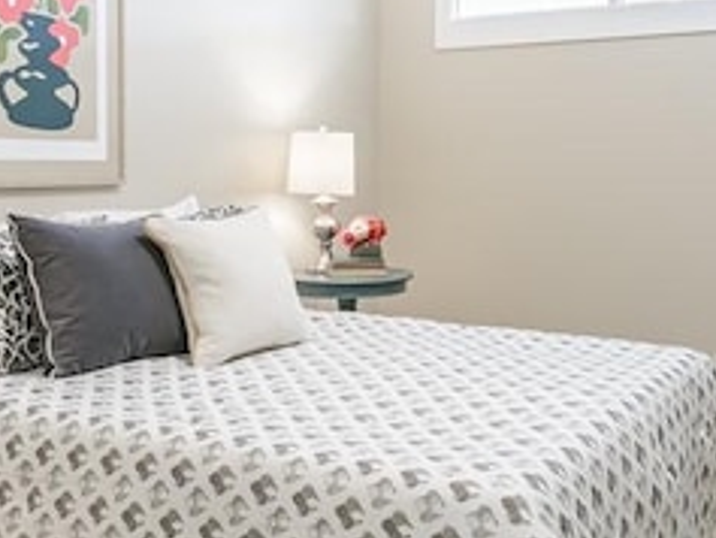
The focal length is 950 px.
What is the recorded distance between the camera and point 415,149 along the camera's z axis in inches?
174

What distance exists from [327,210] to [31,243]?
176cm

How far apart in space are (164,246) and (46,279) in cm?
32

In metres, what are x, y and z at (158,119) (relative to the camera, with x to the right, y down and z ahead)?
(-0.69, -0.53, 3.35)

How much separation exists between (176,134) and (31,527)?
71.0 inches

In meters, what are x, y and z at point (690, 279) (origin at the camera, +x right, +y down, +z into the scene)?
(1.34, 0.04, 3.78)

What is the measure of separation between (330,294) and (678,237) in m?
1.43

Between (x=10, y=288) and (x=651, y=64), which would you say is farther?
(x=651, y=64)

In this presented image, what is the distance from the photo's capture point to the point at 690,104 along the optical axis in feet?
12.2

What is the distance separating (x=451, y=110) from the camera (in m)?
4.31

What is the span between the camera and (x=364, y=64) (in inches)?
173

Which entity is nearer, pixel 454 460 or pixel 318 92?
pixel 454 460

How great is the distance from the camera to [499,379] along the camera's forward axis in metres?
2.19

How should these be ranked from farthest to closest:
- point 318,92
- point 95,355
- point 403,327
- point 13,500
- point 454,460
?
point 318,92 → point 403,327 → point 95,355 → point 13,500 → point 454,460

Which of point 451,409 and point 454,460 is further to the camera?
point 451,409

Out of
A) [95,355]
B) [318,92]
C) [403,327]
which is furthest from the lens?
[318,92]

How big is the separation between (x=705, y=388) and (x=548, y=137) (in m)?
1.92

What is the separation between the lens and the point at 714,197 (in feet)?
12.1

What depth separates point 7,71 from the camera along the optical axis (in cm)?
277

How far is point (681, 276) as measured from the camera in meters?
3.80

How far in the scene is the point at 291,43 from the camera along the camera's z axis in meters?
3.94

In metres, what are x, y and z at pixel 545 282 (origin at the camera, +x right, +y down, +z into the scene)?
(0.82, 0.05, 4.13)

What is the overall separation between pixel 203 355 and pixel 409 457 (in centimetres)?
93
